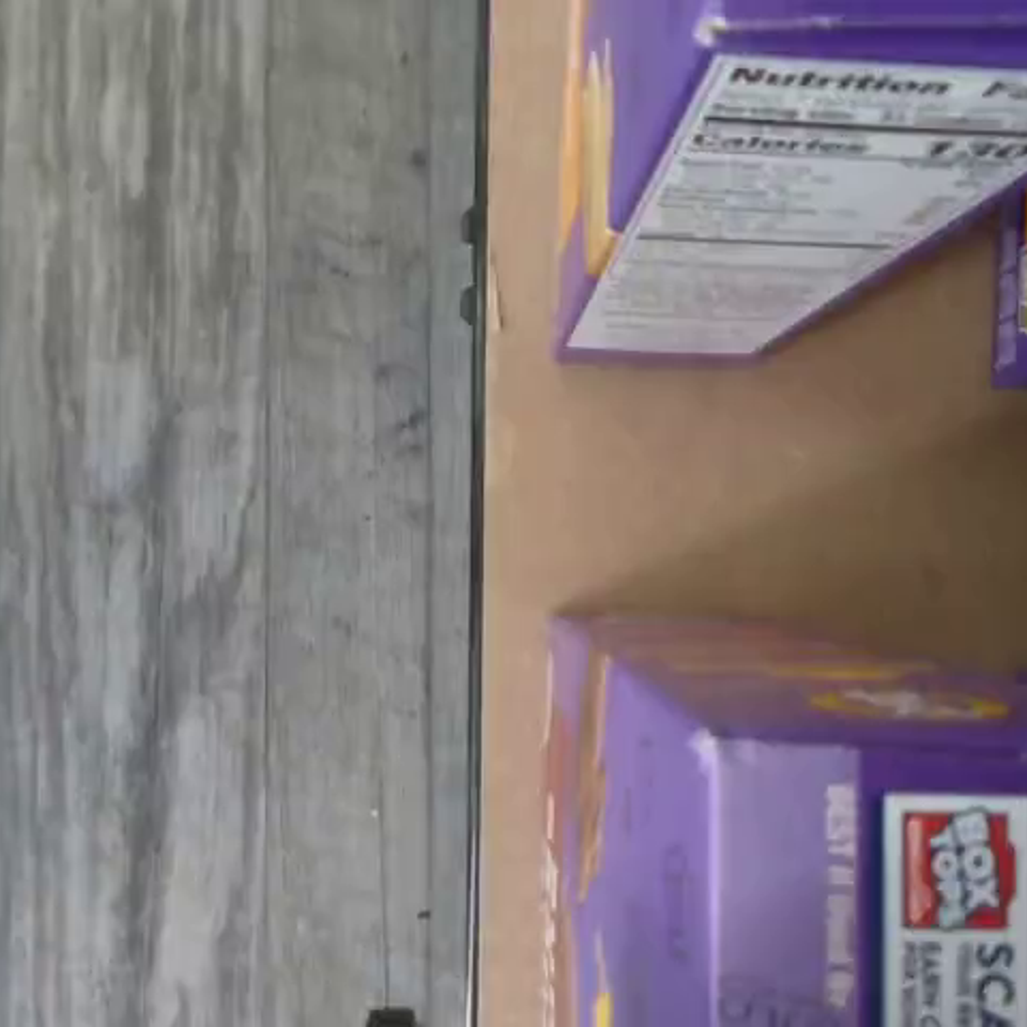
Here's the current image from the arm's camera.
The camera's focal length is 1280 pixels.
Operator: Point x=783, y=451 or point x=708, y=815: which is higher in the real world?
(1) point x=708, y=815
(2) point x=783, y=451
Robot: 1
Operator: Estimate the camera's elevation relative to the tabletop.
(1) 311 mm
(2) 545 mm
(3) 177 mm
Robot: 1
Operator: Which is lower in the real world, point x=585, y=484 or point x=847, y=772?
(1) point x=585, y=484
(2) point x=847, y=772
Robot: 1
